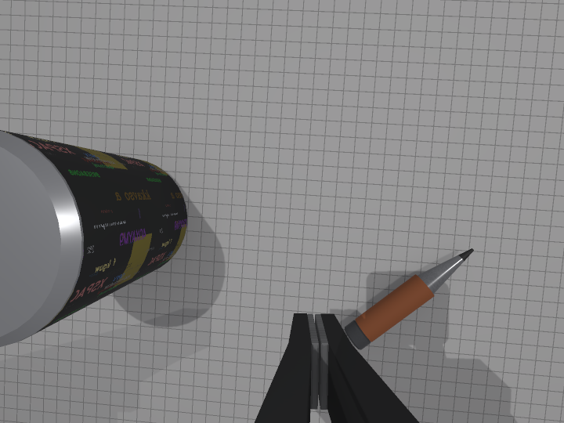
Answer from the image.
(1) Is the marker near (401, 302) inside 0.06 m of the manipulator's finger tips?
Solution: Nope.
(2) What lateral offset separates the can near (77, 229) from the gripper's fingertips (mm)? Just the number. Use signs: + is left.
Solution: 78
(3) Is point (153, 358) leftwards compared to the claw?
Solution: Yep.
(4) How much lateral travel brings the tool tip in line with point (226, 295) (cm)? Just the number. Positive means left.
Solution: 5.0
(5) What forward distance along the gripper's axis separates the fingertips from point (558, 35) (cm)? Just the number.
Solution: 7.6
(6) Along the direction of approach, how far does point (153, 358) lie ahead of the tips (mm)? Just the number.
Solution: 85
